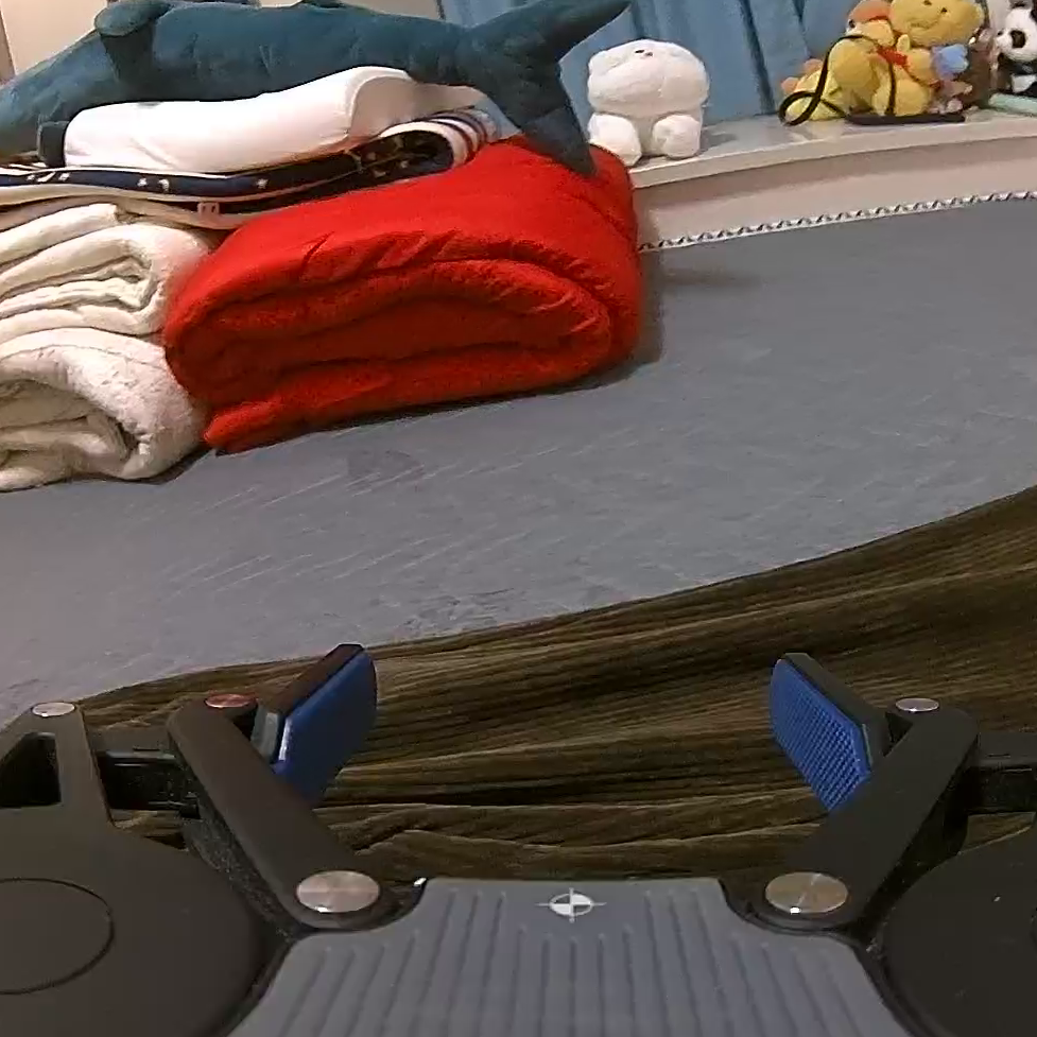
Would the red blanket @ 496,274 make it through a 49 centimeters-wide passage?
Yep.
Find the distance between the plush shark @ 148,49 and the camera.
100.6 centimeters.
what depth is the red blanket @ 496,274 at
83.4 centimeters.
